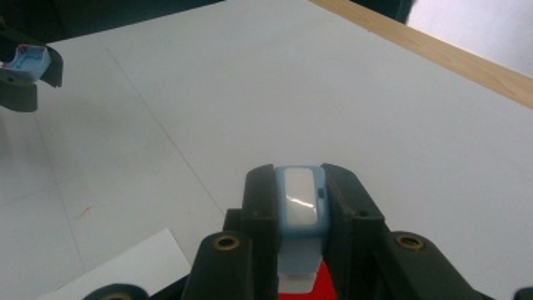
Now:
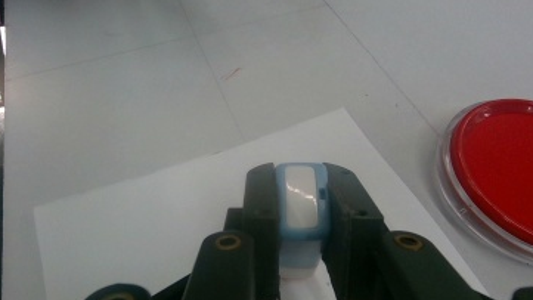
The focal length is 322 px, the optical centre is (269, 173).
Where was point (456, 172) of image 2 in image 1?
hidden
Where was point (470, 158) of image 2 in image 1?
hidden
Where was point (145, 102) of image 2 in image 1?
[4, 252]
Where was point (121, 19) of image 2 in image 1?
out of view
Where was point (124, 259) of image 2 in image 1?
out of view
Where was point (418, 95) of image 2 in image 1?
[229, 205]
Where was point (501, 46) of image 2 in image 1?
[298, 152]
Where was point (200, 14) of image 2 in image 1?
[63, 163]
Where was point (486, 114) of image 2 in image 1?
hidden
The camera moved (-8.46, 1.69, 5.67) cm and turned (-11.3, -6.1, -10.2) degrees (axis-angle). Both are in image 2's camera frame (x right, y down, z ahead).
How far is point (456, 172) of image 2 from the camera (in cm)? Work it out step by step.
In image 1: hidden, so can't triangulate
Depth ≈ 13.6 cm
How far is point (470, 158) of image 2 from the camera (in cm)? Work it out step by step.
In image 1: hidden, so can't triangulate
Depth ≈ 13.8 cm
